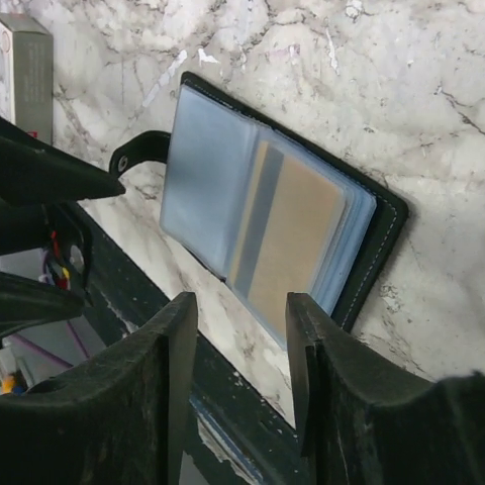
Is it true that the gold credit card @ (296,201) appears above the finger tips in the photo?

Yes.

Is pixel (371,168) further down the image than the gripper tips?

No.

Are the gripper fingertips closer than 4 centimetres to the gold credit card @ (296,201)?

No.

